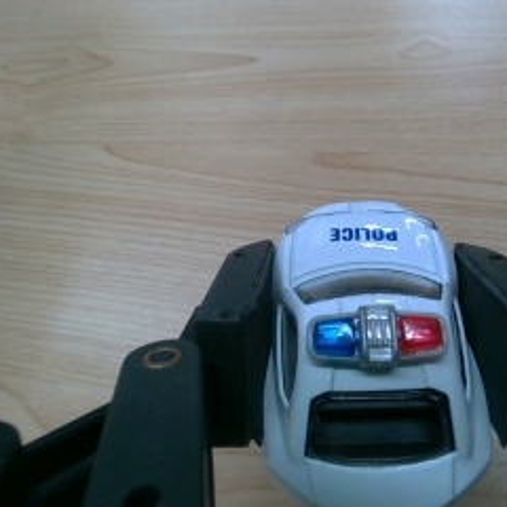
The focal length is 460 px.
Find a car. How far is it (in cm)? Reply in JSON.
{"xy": [377, 421], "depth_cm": 7.5}
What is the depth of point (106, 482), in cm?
4.7
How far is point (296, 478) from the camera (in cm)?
7.4
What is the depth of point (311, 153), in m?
0.176
